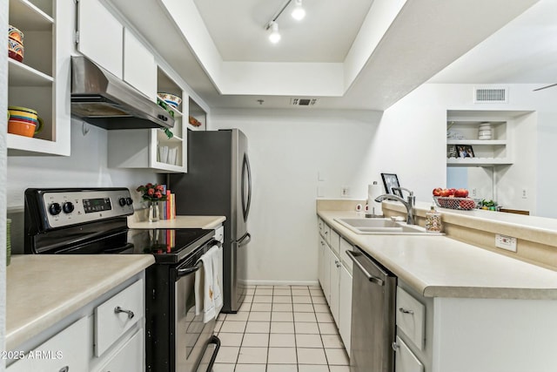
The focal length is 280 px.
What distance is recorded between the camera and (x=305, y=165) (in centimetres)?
351

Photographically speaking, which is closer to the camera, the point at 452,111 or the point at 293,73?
the point at 293,73

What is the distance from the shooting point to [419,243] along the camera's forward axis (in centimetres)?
152

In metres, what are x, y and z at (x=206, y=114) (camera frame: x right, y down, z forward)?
(-0.88, -0.88, 3.43)

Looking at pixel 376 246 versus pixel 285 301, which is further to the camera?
pixel 285 301

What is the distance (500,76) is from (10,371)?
4531mm

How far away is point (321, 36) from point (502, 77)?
247 centimetres

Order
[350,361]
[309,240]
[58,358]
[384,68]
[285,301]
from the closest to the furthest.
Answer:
[58,358] < [350,361] < [384,68] < [285,301] < [309,240]

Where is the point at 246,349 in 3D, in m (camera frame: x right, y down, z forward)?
(-0.24, 1.21, 2.07)

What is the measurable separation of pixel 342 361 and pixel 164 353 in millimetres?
1301

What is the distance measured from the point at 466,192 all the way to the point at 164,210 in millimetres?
2345

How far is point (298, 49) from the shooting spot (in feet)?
8.87

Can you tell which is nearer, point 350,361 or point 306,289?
point 350,361

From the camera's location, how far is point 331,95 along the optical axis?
2.96m

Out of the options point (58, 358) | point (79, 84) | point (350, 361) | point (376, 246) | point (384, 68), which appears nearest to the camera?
point (58, 358)

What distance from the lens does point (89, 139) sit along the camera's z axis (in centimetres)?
168

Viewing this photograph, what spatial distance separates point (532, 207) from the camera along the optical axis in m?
3.58

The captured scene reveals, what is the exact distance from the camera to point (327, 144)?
3.52 m

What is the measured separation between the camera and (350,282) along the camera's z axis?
1809 mm

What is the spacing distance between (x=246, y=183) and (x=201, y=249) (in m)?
1.41

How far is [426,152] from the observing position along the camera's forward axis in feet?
11.5

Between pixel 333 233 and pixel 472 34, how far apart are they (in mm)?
1676

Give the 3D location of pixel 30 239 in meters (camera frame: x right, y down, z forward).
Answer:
(-1.02, 0.22, 1.16)
